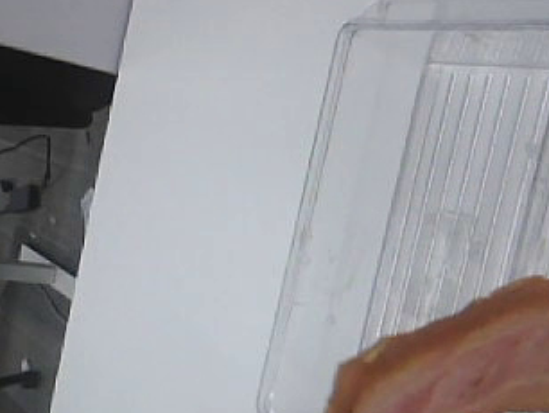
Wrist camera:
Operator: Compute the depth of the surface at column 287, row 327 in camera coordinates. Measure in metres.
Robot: 0.434
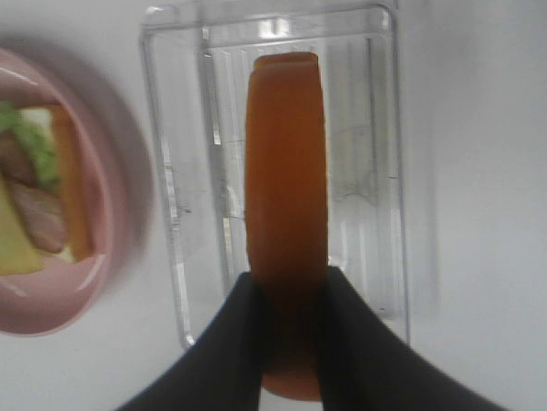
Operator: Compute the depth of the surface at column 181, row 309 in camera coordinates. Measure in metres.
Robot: 0.342
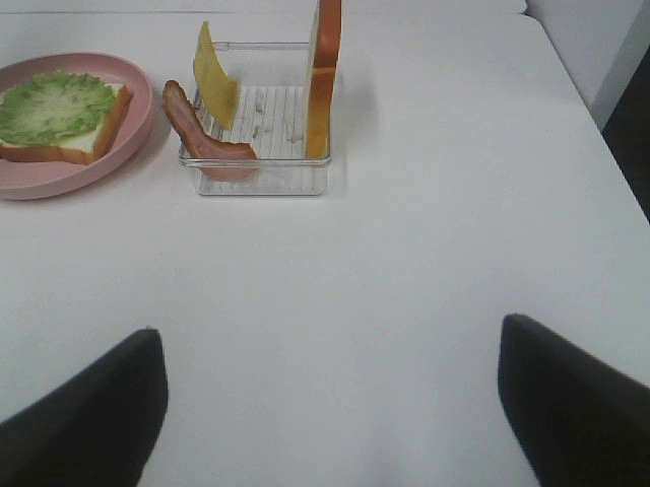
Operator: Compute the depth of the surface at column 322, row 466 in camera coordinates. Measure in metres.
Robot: 0.324
